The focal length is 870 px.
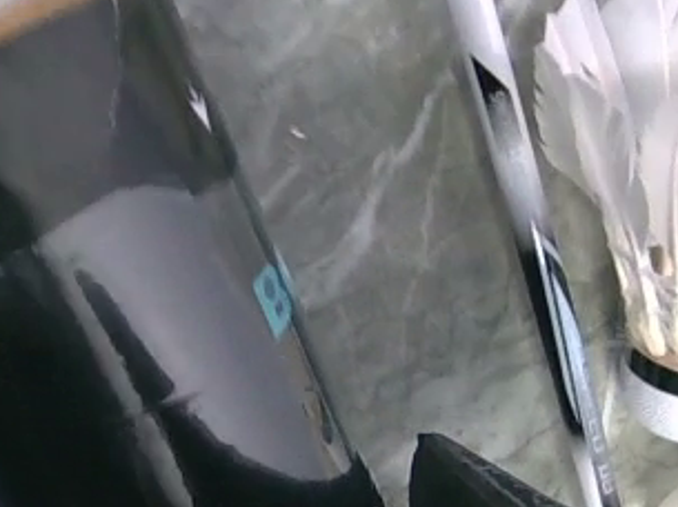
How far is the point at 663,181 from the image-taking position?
0.457 feet

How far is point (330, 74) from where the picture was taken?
0.515ft

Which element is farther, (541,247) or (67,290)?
(541,247)

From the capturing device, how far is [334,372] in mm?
169

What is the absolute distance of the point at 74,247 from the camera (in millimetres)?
79

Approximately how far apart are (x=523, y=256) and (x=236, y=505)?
9.0 centimetres

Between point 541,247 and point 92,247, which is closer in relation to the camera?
point 92,247

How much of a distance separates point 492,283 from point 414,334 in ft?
0.059

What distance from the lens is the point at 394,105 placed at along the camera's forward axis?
0.533 ft

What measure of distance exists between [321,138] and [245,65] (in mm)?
19

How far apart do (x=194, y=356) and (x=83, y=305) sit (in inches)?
0.54

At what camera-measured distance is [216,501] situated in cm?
9.2

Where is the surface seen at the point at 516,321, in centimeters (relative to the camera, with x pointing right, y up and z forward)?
(3.5, -1.4, 18.0)

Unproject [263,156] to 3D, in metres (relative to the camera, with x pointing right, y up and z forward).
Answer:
(-0.014, 0.017, 0.156)

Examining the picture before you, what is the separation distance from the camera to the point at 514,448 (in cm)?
18.7

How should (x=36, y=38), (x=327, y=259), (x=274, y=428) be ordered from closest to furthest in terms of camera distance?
(x=36, y=38) < (x=274, y=428) < (x=327, y=259)

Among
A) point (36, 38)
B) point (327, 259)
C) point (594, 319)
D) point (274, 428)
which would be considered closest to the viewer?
point (36, 38)

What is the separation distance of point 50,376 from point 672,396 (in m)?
0.128

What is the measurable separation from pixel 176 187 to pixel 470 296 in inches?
3.90

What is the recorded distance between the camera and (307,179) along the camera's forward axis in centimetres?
15.9

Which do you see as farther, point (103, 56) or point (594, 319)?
point (594, 319)

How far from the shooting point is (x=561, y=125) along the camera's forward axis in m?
0.151

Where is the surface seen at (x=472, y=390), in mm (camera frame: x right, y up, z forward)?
(26, -28, 181)
